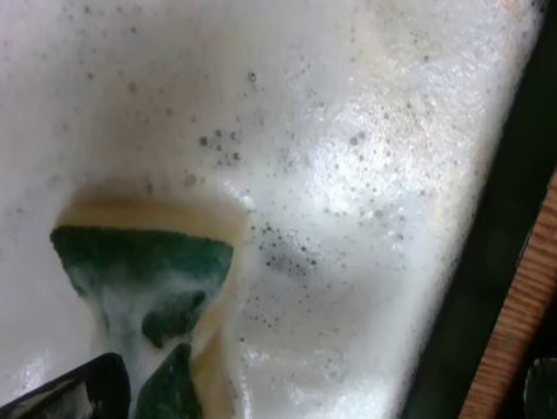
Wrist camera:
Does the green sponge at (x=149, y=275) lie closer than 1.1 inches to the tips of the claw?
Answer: Nope
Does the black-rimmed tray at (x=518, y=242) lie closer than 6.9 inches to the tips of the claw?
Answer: Yep
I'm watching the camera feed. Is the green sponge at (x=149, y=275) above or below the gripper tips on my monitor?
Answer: Above
